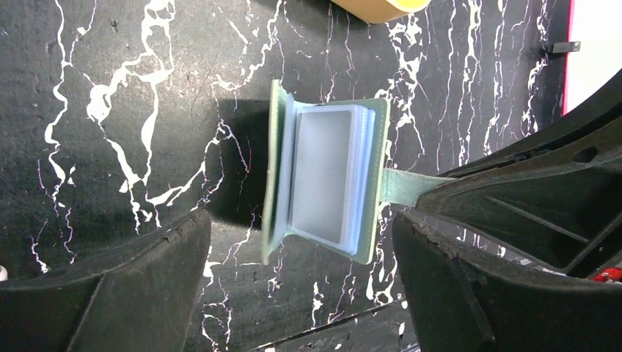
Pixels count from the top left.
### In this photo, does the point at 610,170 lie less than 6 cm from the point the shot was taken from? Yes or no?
no

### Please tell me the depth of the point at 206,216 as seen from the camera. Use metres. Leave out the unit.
0.14

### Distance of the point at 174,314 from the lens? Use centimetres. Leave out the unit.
11

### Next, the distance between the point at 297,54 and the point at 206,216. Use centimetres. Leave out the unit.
15

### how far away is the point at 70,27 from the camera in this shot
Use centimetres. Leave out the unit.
17

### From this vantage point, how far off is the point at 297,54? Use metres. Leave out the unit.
0.24

